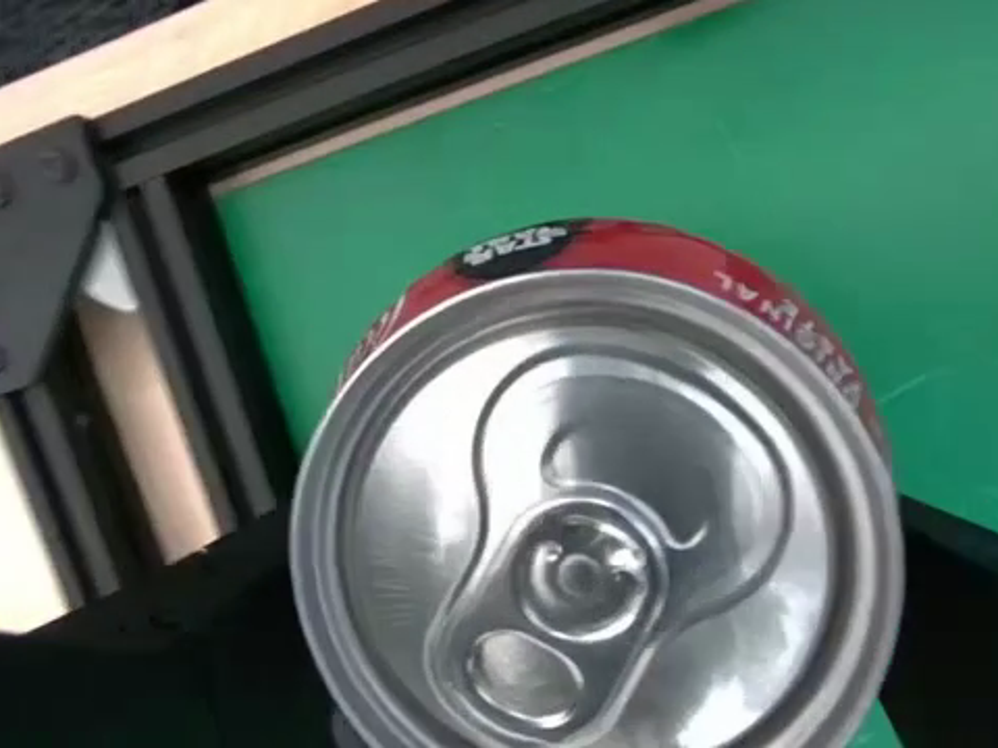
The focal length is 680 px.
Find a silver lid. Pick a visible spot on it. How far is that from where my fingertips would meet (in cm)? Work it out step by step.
Where the fingertips would meet: at (594, 499), depth ≈ 11.0 cm
Silver lid: at (647, 437), depth ≈ 7.0 cm
Forward = object depth − fingertip depth = 7.0 − 11.0 = -4.0 cm
Right of the fingertips ≈ 0.2 cm
Down from the fingertips ≈ -1.3 cm
Total distance = √(forward² + right² + down²) = √((-4.0)² + 0.2² + (-1.3)²) = 4.2 cm
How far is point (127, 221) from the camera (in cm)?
18.8
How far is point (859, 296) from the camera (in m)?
0.18
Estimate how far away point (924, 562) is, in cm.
7.8
